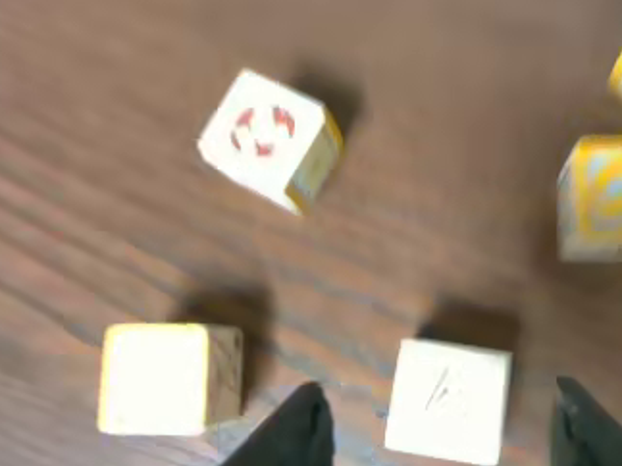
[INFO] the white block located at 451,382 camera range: 165 millimeters
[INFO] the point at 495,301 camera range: 198 millimeters
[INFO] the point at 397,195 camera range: 212 millimeters
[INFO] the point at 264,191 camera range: 198 millimeters
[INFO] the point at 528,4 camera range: 214 millimeters
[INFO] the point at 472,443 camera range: 161 millimeters
